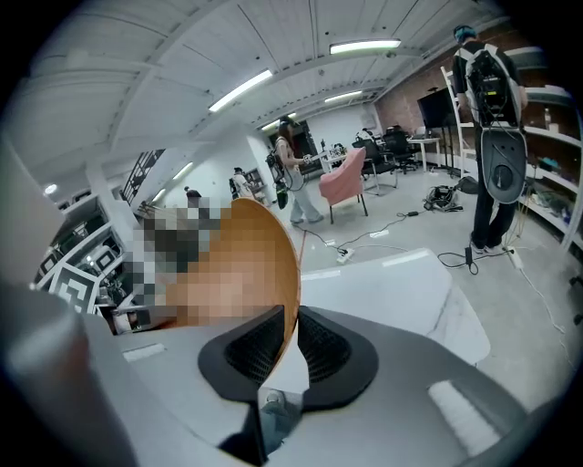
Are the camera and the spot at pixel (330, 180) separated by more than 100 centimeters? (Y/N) Y.
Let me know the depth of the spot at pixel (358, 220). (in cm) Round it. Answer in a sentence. From where the picture was taken, the spot at pixel (358, 220) is about 169 centimeters away.
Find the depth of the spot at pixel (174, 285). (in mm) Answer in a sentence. The camera sees the spot at pixel (174, 285) at a depth of 170 millimeters.
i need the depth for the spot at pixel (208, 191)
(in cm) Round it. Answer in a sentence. Seen from the camera, the spot at pixel (208, 191) lies at a depth of 455 centimeters.
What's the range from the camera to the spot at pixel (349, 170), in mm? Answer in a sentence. From the viewpoint of this photo, the spot at pixel (349, 170) is 1463 millimeters away.
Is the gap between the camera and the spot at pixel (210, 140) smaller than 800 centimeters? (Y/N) Y.
